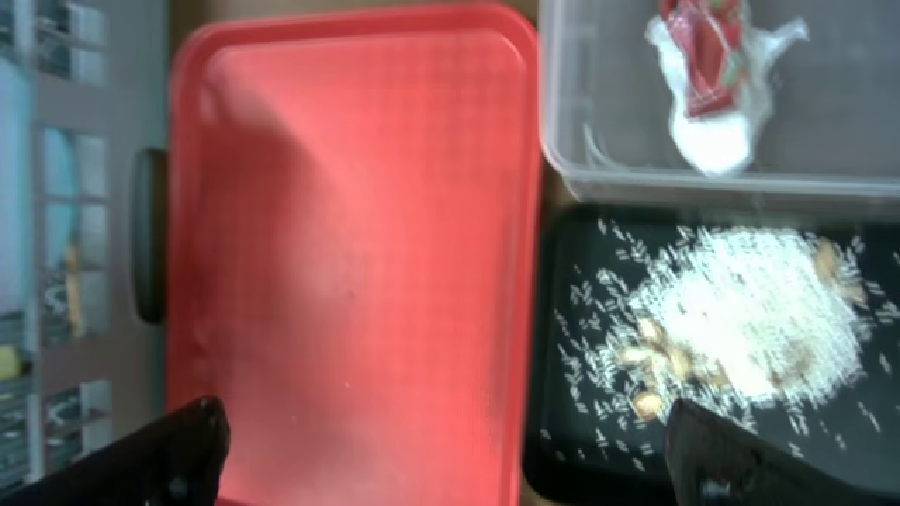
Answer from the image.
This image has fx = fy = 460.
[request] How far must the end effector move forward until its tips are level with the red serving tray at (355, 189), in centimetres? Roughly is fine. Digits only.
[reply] 26
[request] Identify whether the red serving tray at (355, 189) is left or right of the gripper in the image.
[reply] left
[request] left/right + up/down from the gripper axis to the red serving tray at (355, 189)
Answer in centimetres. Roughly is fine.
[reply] 7 left; 3 down
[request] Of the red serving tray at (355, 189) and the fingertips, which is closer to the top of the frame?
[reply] the red serving tray at (355, 189)
